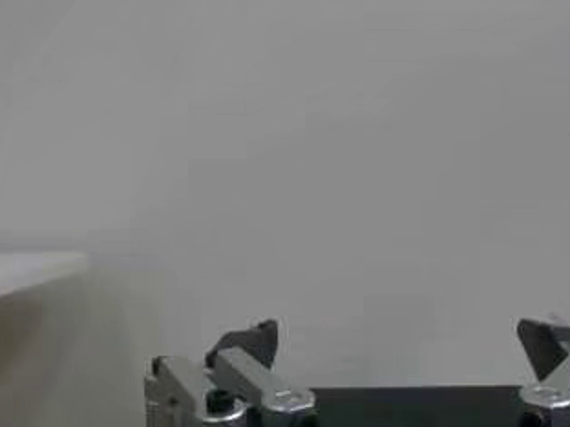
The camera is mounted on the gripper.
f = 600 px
**I'm wondering how far pixel (35,382) is from pixel (187,128).
Options: 335 millimetres | 206 millimetres**
335 millimetres

**distance pixel (238,114) and pixel (187,298)
Options: 118 millimetres | 65 millimetres | 212 millimetres**
212 millimetres

**How much distance separates the camera from pixel (346,61)?
Options: 644 millimetres | 338 millimetres | 1228 millimetres**
644 millimetres

**Find the distance between pixel (382,354) and the camera.
Options: 64 millimetres | 139 millimetres | 666 millimetres | 304 millimetres**
666 millimetres

**How far off is pixel (187,298) from whoever took this picture?
Options: 693 millimetres | 1504 millimetres | 319 millimetres**
693 millimetres

**Has pixel (187,128) got more than 1000 millimetres of space between it and the camera?
Options: No | Yes**
No

